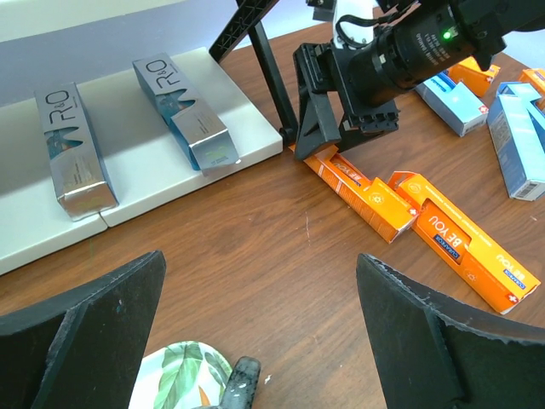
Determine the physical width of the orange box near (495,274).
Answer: About 1.9 inches, judging by the image.
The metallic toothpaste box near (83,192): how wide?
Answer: 1.9 inches or so.
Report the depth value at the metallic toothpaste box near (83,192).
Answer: I'd say 12.5 inches.
